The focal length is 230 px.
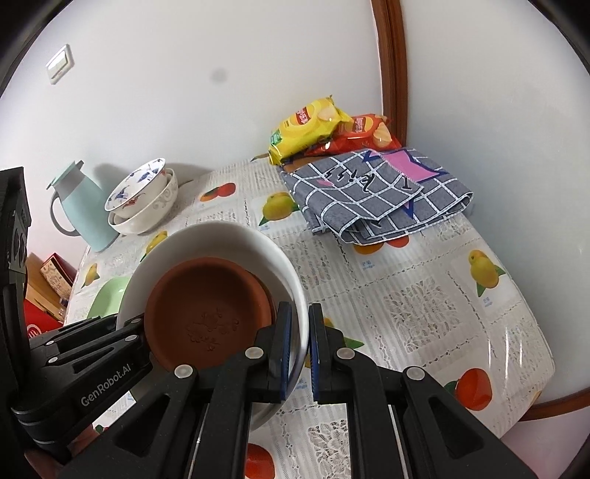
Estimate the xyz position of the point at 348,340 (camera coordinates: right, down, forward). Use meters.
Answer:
(0.053, 0.098, 0.232)

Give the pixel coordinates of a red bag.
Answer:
(38, 319)

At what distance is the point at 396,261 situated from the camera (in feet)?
0.92

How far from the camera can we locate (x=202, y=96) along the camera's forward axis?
0.40 meters

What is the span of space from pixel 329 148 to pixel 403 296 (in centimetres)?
33.0

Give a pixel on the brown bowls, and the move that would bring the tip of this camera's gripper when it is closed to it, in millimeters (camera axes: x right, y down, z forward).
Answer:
[207,313], offset (-56, 1, -6)

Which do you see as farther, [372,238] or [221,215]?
[221,215]

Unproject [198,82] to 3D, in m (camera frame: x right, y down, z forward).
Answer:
(-0.230, -0.383, 0.372)

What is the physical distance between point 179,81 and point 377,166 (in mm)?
470

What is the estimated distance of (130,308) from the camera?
0.12 meters

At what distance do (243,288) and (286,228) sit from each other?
23.5 cm

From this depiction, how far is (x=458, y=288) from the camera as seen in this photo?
232mm

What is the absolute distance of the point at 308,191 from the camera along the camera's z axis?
0.32m

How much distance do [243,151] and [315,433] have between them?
58.8 cm

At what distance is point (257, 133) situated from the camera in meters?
0.51

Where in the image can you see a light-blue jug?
(81, 206)

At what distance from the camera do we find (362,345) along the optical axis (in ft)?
0.74

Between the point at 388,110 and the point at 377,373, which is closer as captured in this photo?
the point at 377,373

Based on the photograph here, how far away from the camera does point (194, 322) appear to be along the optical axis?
0.389 feet

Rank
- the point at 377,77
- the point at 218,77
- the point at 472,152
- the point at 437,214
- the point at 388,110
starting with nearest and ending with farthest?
the point at 437,214 → the point at 472,152 → the point at 218,77 → the point at 377,77 → the point at 388,110
